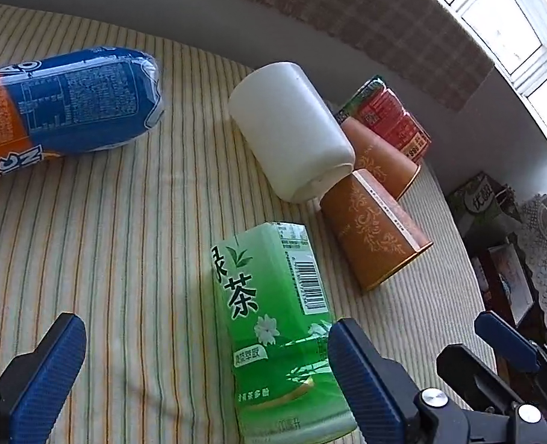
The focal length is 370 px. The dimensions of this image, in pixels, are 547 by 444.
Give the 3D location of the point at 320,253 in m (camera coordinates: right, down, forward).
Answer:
(0.038, 0.026, 0.302)

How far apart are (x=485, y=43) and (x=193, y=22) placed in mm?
1677

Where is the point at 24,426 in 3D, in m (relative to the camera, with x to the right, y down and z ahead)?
(-0.051, 0.045, 0.057)

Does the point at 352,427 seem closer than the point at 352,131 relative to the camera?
Yes

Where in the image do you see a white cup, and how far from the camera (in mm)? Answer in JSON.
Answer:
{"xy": [293, 132], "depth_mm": 264}

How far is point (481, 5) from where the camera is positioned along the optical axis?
1232mm

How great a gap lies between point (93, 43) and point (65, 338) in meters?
0.28

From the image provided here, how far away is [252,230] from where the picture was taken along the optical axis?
200 mm

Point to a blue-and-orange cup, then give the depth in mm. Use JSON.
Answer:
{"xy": [58, 114], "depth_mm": 161}

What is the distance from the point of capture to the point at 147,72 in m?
0.20

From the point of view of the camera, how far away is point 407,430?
68 millimetres

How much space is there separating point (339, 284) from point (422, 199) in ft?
0.81

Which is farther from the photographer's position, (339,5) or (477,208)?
(477,208)

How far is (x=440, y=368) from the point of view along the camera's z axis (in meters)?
0.15

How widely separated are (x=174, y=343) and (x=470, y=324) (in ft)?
1.25

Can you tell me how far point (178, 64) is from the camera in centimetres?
32.1

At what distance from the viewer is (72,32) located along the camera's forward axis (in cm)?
26.5

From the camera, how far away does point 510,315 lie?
0.67m

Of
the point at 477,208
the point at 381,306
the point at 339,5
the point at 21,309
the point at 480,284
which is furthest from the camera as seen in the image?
the point at 477,208
